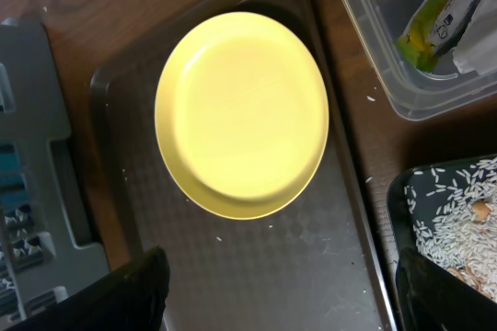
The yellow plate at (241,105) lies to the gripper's left.
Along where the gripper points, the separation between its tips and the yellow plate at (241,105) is 209 mm.
